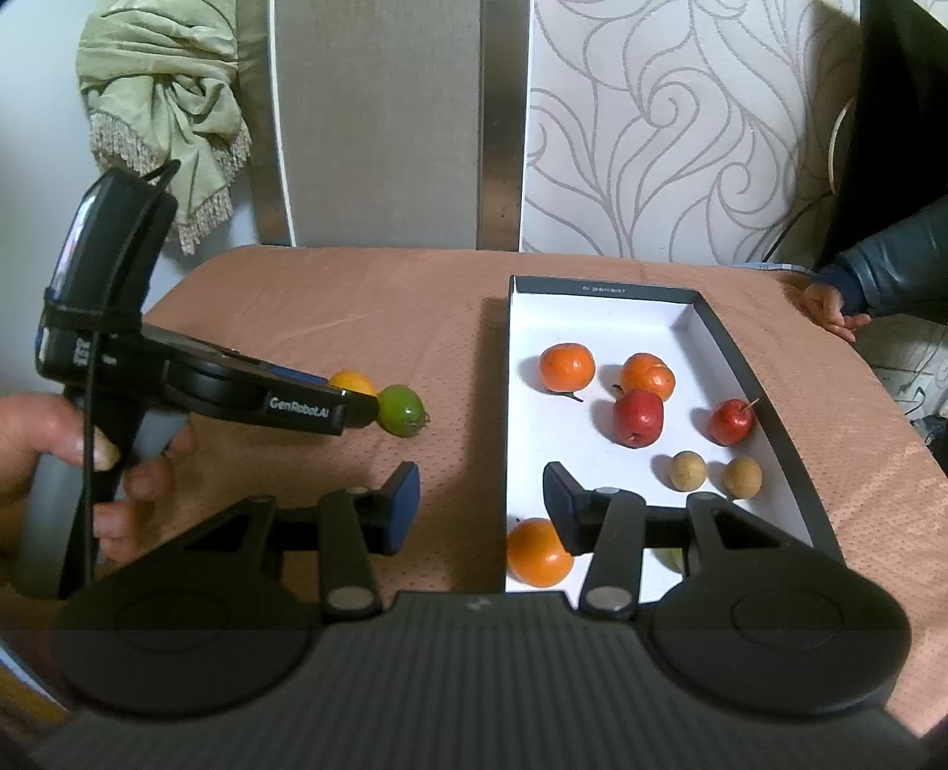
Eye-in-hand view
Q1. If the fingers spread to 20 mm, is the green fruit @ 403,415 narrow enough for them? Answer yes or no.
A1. no

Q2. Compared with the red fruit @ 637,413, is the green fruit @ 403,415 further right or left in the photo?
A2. left

